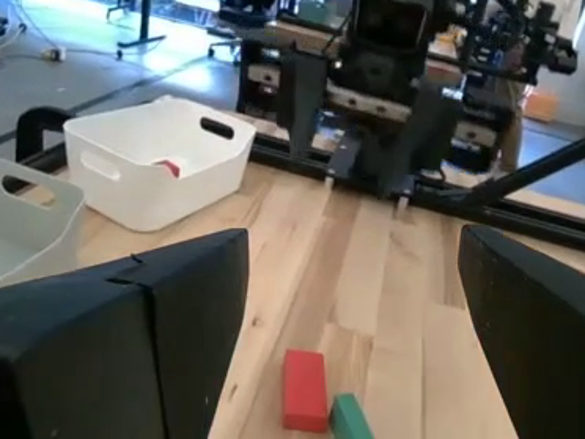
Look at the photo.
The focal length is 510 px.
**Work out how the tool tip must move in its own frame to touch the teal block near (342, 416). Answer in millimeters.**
13 millimetres right, 222 millimetres down, 166 millimetres forward.

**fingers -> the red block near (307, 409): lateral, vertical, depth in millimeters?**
11 millimetres left, 224 millimetres down, 173 millimetres forward.

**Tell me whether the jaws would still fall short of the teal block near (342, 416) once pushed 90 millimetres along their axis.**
Yes.

